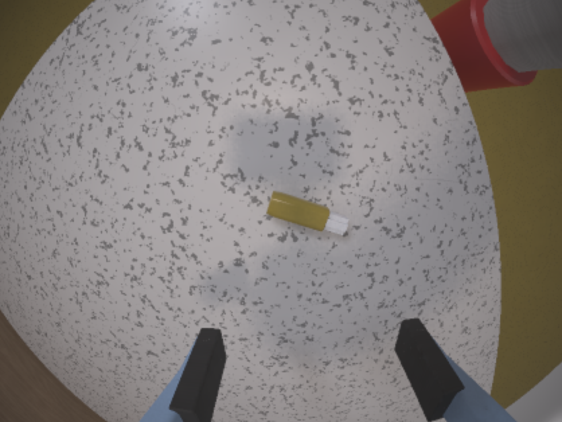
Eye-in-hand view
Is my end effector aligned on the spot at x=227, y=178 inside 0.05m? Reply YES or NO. NO.
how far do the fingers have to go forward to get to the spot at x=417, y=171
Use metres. 0.090m.
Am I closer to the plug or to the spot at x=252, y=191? The plug.
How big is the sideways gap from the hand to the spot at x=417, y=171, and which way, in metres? Right by 0.084m.
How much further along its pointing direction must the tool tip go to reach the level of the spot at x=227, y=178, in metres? 0.088m.
